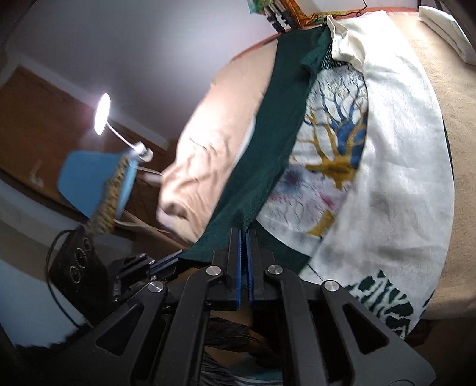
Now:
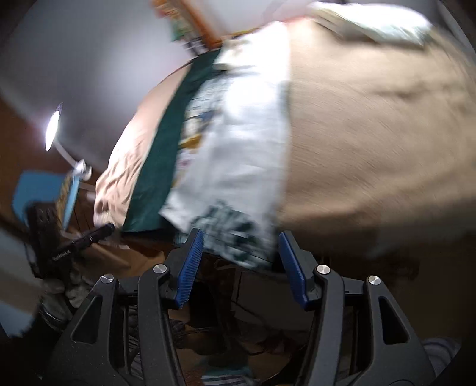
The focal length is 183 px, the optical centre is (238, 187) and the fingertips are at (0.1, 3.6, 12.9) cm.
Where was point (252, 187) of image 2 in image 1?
[417, 265]
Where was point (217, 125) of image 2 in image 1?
[374, 156]
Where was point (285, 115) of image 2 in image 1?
[450, 169]
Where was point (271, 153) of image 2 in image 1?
[440, 227]
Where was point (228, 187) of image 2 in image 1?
[390, 256]
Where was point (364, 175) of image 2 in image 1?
out of view
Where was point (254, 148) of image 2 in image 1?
[423, 212]
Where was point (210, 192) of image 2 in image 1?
[366, 257]
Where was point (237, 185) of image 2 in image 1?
[401, 258]
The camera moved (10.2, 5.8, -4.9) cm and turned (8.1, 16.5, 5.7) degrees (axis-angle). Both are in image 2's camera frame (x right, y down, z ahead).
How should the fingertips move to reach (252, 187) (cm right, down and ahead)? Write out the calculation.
Match in image 1: (417, 265)
Lens distortion: too large to triangulate
Estimated depth ≈ 14.5 cm
Right of the camera = (x - centre x) · depth / focal length = (252 - 238) · 14.5 / 183 = 1.1 cm
Down from the camera = (y - centre y) · depth / focal length = (187 - 187) · 14.5 / 183 = 0.0 cm
Offset = (right, down, depth) - fingertips = (1.1, 0.0, 14.5) - (0.1, 3.6, 12.9) = (1.0, -3.6, 1.6) cm
Between the fingers? no
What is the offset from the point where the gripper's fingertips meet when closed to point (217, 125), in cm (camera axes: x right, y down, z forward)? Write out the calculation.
Match in image 1: (374, 156)
Lens distortion: too large to triangulate
Estimated depth ≈ 20.9 cm
Right of the camera ≈ -2.4 cm
Down from the camera ≈ -7.4 cm
Offset = (right, down, depth) - fingertips = (-2.4, -7.4, 20.9) - (0.1, 3.6, 12.9) = (-2.5, -11.0, 8.0) cm
Between the fingers? no
